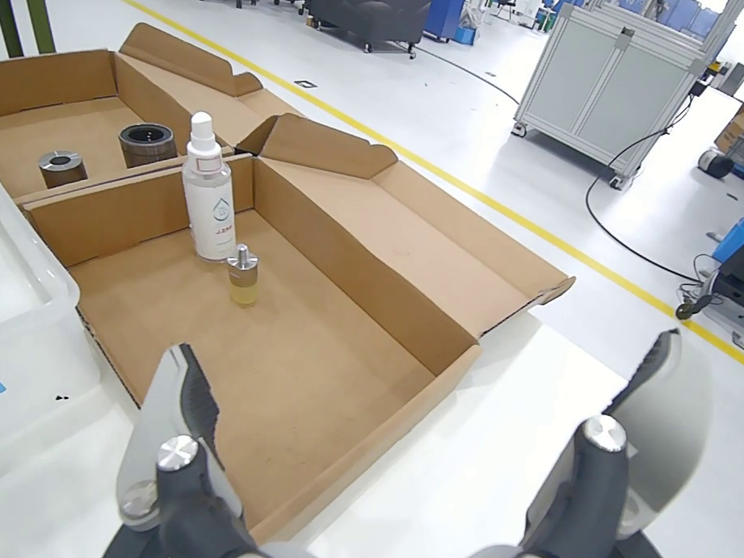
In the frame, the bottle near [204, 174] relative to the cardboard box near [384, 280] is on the left.
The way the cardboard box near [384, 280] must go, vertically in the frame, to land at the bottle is up.
